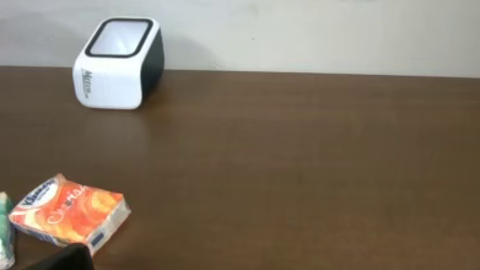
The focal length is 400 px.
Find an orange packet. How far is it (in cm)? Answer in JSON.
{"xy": [69, 212], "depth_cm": 31.0}
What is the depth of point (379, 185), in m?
0.389
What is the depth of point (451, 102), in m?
0.549
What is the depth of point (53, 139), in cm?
45.9
